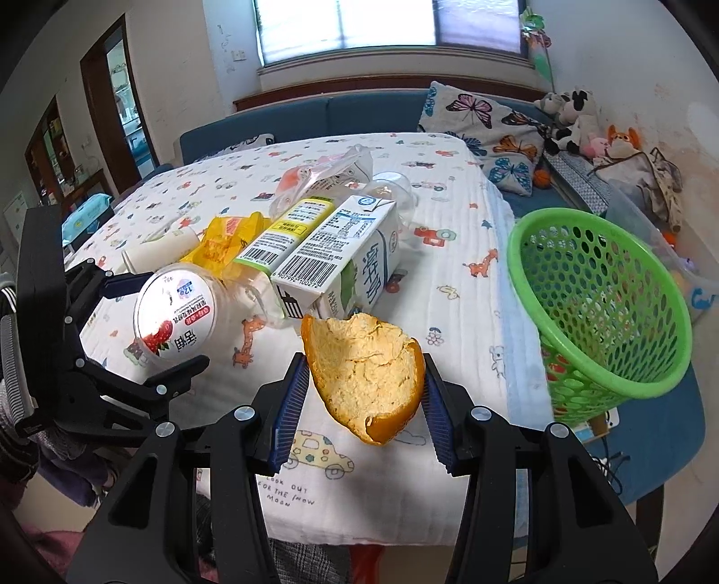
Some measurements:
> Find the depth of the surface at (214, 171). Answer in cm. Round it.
56 cm
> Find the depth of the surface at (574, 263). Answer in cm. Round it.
32 cm
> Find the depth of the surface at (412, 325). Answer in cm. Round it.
20 cm
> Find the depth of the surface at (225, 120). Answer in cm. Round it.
127 cm
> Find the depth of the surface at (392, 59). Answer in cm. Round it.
142 cm
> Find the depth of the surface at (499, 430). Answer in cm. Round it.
6 cm
